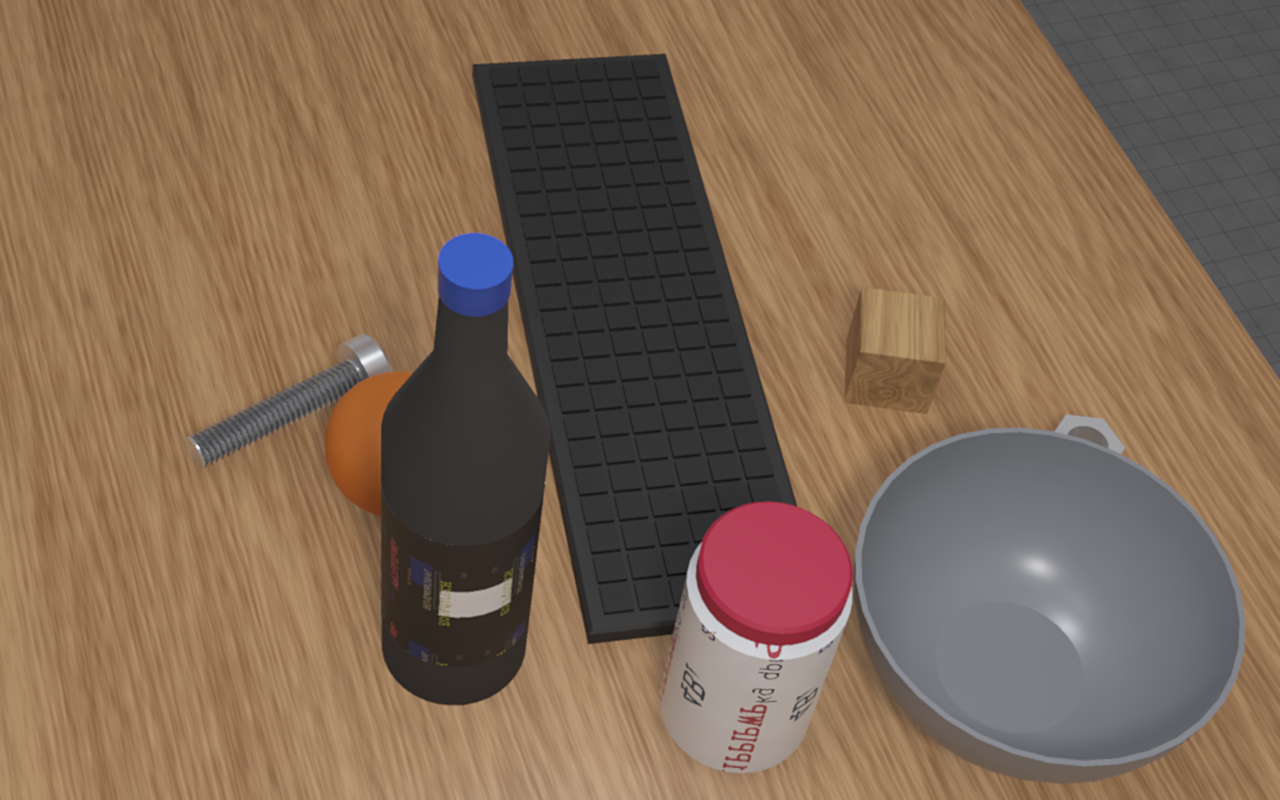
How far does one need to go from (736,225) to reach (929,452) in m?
0.260

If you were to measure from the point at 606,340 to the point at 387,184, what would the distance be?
0.619ft

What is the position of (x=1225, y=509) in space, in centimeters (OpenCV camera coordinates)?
(34.0, 6.4, 111.8)

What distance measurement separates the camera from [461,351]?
2.613ft

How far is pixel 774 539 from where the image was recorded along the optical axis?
35.47 inches

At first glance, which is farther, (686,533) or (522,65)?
(522,65)

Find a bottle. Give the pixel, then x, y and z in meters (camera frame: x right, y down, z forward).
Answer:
(462, 492), at (-0.077, 0.040, 0.839)

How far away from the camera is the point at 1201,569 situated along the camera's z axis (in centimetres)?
100.8

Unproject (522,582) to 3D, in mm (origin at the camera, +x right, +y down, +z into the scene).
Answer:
(-56, 88, 925)

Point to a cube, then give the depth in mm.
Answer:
(895, 350), 1100 mm

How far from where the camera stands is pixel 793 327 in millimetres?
1168

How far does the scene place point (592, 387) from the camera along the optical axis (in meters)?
1.102

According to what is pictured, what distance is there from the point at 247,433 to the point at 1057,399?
477 millimetres

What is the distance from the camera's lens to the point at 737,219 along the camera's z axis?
3.995ft

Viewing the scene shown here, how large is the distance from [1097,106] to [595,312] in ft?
4.519

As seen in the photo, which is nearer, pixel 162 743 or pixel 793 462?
pixel 162 743

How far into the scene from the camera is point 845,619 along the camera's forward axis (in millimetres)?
901

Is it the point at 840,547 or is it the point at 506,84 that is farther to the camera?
the point at 506,84

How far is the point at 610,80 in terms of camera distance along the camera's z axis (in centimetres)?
126.1
